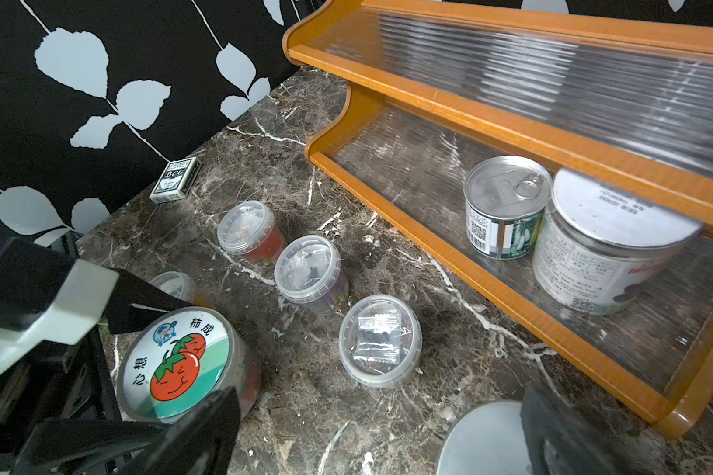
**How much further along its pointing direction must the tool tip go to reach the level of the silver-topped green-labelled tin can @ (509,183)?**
around 7.9 in

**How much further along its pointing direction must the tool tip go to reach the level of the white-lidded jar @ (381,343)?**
around 4.6 in

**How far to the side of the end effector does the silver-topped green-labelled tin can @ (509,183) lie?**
right 4.8 in

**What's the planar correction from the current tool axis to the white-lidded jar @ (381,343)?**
right 0.1 in / down 3.8 in

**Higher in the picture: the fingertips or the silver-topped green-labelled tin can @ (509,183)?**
the silver-topped green-labelled tin can @ (509,183)

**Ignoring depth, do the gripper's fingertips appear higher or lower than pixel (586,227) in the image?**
lower

